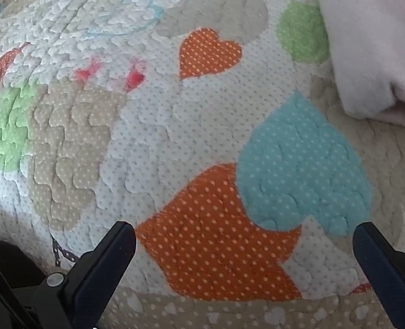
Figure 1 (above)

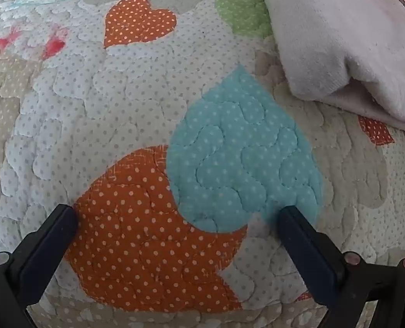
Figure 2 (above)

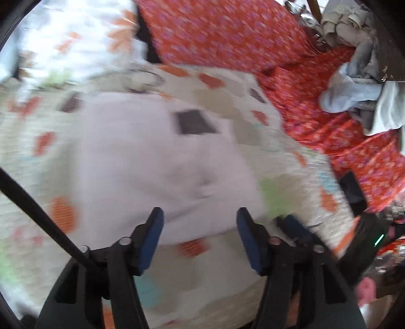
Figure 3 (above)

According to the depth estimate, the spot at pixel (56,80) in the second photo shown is 0.117 m from the camera.
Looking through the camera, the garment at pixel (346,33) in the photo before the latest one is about 0.098 m away.
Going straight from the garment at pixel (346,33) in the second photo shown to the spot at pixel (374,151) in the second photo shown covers 0.083 m.
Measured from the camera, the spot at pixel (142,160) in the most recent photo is 0.231 m away.
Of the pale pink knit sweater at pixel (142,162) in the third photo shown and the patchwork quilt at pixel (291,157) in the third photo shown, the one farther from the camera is the patchwork quilt.
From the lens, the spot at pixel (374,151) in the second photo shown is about 0.134 m away.
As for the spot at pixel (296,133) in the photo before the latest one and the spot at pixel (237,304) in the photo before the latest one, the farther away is the spot at pixel (296,133) in the photo before the latest one.
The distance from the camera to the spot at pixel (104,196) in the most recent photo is 0.188 m.
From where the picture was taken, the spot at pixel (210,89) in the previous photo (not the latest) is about 0.130 m away.
